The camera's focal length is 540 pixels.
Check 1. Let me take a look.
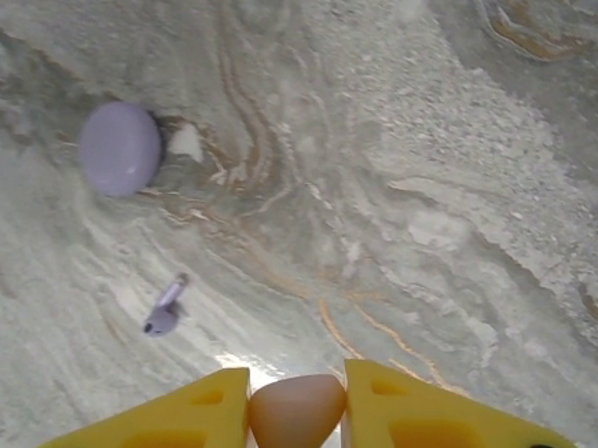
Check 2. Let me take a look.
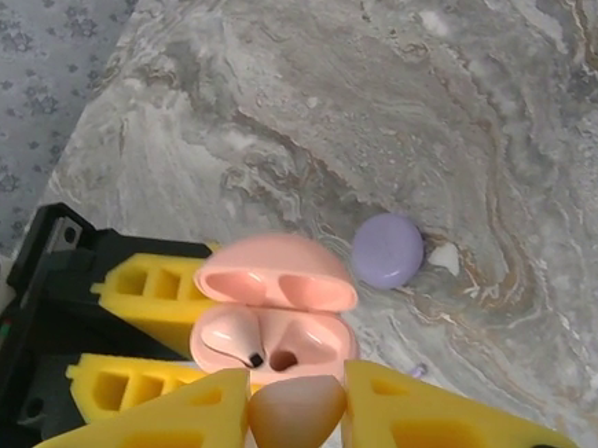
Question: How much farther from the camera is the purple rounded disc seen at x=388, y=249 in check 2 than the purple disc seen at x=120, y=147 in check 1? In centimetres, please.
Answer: 7.2cm

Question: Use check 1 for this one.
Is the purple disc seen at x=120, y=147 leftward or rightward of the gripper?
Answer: left

